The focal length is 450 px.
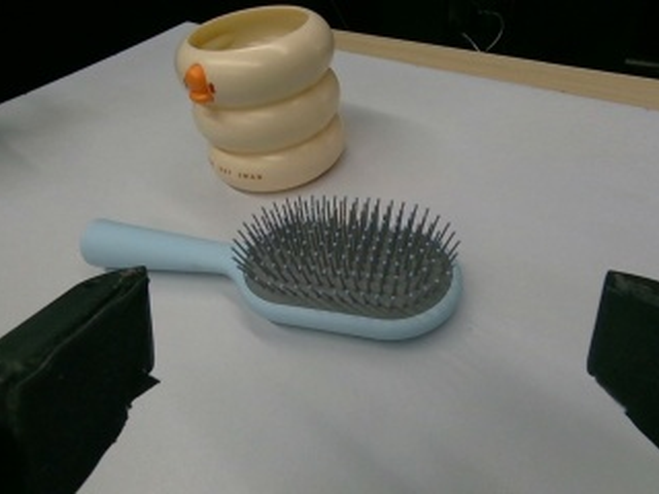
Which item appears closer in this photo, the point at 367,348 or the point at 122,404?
the point at 122,404

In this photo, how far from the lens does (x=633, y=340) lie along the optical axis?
7.2cm

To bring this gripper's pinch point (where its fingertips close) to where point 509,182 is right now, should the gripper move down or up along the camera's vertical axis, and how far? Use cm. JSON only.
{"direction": "up", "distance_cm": 4.9}

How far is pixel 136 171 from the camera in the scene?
1.208 ft

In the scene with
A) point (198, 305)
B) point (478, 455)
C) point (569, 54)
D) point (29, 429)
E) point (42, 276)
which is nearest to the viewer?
point (29, 429)

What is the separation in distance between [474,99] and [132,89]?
36.6 cm

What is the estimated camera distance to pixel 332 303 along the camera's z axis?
213 millimetres

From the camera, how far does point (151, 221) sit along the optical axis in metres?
0.32

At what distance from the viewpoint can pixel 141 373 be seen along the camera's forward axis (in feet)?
0.26

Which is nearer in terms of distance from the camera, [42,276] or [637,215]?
[637,215]

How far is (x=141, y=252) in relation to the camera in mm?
265

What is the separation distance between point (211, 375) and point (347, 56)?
1.248 ft

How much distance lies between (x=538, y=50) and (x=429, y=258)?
5.133 feet

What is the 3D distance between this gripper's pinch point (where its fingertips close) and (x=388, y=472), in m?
0.10

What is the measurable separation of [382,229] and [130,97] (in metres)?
0.38

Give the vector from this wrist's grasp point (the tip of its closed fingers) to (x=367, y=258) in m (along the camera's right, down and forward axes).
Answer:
(0.011, -0.001, 0.107)

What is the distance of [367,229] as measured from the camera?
23.2cm

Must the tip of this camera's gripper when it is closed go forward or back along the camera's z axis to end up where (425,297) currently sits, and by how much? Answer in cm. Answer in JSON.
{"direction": "forward", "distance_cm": 9.7}

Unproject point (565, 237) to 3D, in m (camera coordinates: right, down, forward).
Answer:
(0.132, -0.005, 0.251)

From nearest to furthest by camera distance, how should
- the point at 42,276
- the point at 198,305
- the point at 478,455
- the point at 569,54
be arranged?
the point at 478,455, the point at 198,305, the point at 42,276, the point at 569,54

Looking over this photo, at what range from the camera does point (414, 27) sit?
1.36m

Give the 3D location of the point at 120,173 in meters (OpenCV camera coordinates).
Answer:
(-0.174, -0.061, 0.370)

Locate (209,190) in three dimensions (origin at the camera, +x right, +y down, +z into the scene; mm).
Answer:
(-90, -42, 333)

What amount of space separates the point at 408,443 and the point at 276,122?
0.639 feet

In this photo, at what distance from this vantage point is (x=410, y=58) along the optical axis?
0.50m

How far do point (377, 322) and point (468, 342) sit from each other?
0.04m

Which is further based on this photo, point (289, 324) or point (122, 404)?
point (289, 324)
